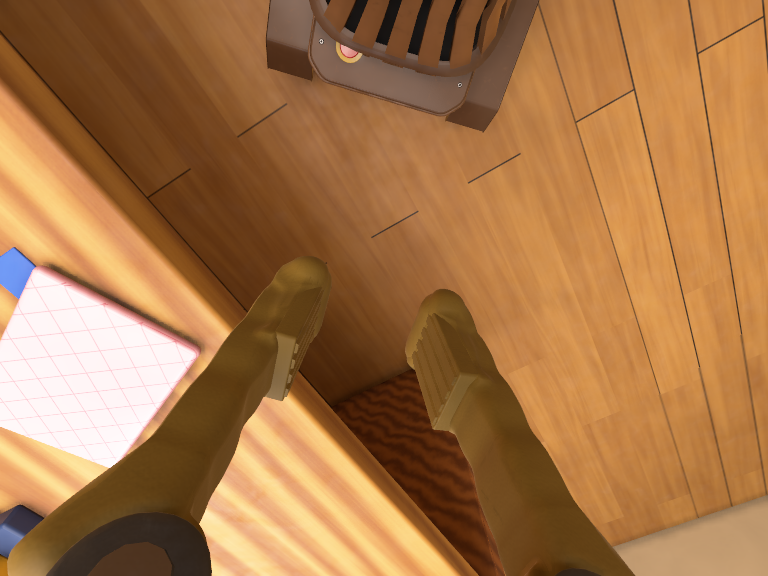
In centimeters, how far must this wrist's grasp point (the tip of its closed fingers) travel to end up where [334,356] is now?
110.3

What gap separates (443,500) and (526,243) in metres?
0.669

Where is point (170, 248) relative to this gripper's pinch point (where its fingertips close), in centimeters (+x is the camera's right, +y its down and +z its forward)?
(-16.3, -3.9, 17.2)

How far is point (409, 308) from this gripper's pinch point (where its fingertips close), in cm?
101.0

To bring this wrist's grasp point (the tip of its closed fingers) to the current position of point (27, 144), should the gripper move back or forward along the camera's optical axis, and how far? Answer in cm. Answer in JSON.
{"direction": "forward", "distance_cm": 11.9}

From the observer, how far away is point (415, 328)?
132 mm

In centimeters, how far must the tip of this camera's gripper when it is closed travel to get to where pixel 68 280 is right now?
27.8

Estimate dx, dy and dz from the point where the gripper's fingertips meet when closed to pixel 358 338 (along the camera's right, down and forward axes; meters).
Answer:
(-0.072, 0.144, 1.047)

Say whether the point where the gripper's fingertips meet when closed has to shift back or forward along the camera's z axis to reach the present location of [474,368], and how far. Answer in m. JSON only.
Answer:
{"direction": "back", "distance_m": 0.031}

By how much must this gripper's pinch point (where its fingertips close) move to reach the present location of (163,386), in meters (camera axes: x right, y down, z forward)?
(-0.184, 0.076, 0.201)

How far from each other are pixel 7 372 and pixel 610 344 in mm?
1376

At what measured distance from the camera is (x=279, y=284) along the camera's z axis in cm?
11.4

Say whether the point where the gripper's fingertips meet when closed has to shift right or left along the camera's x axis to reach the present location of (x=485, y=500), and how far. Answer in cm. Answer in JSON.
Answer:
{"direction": "right", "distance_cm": 2.7}

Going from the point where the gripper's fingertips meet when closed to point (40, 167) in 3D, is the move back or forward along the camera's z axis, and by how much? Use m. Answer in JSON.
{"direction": "forward", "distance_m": 0.126}

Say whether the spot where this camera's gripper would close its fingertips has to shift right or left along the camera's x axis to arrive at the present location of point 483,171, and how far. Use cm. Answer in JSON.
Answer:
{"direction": "right", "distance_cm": 25.0}

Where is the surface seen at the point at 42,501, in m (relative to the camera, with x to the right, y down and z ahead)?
(-0.361, 0.226, 0.415)

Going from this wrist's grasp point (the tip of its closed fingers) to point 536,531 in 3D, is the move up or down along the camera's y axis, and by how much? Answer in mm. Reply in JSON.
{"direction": "down", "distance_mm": 37}

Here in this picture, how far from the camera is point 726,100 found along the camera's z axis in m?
0.917

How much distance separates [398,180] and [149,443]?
954mm

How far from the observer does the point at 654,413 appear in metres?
1.388
